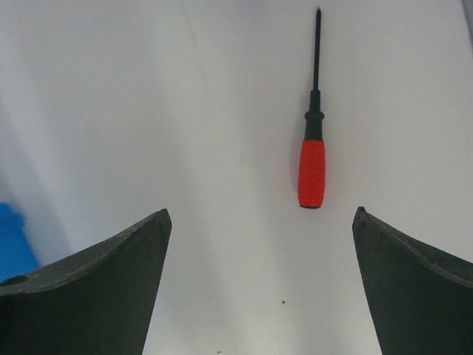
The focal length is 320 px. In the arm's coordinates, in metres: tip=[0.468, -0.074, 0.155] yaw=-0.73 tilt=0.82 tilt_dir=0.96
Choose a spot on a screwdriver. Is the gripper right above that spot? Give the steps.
Screwdriver: pixel (311, 178)
Spot straight below the gripper: (283, 186)
Error right in the image ≈ 0.024 m
Error up in the image ≈ 0.009 m
Image right, in the arm's axes = (cos(yaw), sin(yaw)) = (cos(-0.73), sin(-0.73)) = (0.745, -0.667)
Image up, in the arm's axes = (-sin(yaw), cos(yaw)) = (0.667, 0.745)
Move = error right · image right + error up · image up = 0.024 · (0.745, -0.667) + 0.009 · (0.667, 0.745) = (0.024, -0.009) m
Target = tip + move = (0.468, -0.074) + (0.024, -0.009) = (0.492, -0.083) m
Length of the move = √(0.024² + (-0.009)²) = 0.026 m
Lined up (within 0.02 m)? 0.026 ≥ 0.02, so no
